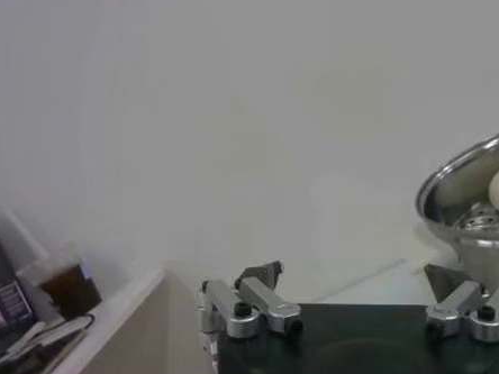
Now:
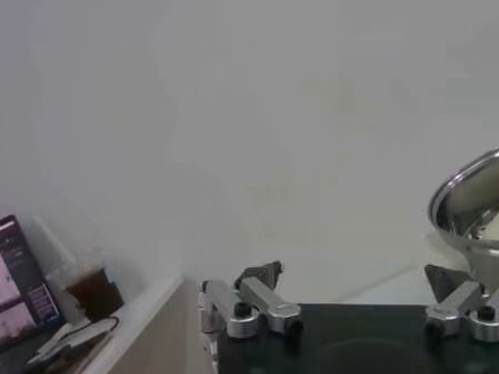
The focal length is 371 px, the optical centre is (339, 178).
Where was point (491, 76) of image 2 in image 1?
[480, 69]
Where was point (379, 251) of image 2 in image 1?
[366, 246]
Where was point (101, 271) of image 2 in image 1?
[77, 267]
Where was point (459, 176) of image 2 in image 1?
[447, 168]
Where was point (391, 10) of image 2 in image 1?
[380, 0]
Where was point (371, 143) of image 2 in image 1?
[358, 136]
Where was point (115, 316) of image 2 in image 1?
[91, 313]
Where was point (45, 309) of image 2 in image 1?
[16, 307]
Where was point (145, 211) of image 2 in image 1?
[124, 205]
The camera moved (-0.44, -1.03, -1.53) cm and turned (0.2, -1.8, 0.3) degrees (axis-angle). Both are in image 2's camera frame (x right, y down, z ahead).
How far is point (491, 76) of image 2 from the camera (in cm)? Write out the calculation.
In image 1: (480, 69)
Lens distortion: small
Corrected for the turn = (480, 69) rotated by (-0.2, 1.8, -0.3) degrees = (493, 68)
Parallax in y = 68 - 76 = -8 px, too small to triangulate
Depth by eye ≈ 68.2 cm
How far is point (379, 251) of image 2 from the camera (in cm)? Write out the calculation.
In image 1: (366, 246)
Lens distortion: small
Corrected for the turn = (366, 246) rotated by (-0.2, 1.8, -0.3) degrees = (378, 247)
Parallax in y = 247 - 251 = -4 px, too small to triangulate
Depth by eye ≈ 76.9 cm
